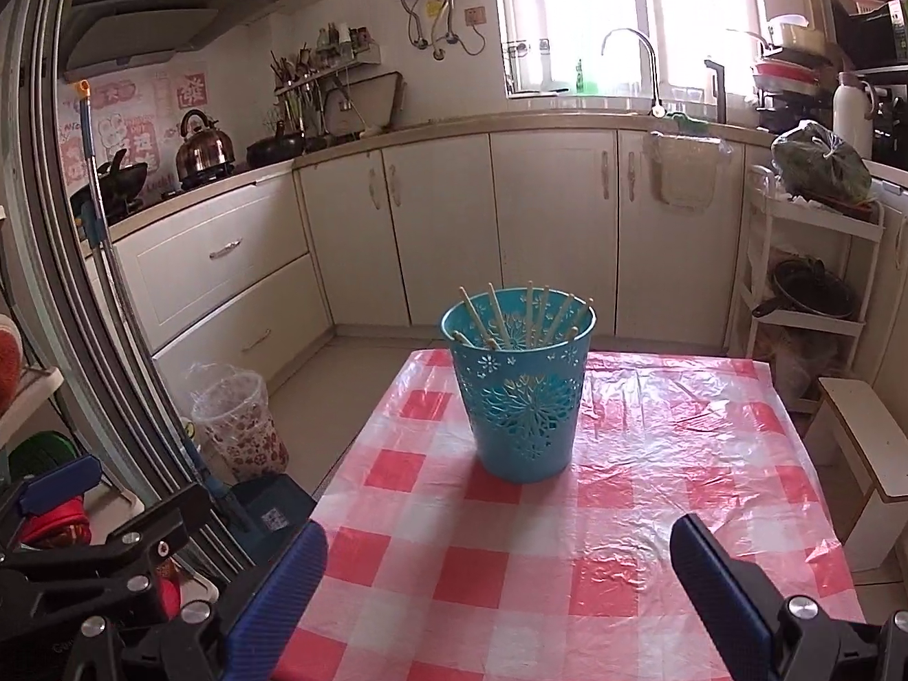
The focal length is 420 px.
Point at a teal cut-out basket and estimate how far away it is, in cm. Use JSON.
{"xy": [523, 382], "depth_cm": 33.9}
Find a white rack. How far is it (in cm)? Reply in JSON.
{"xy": [817, 321], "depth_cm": 87.6}
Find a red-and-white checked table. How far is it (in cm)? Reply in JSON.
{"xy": [555, 563], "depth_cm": 34.2}
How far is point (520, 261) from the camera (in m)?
1.309
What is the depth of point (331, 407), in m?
1.324
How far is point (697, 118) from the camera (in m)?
1.286
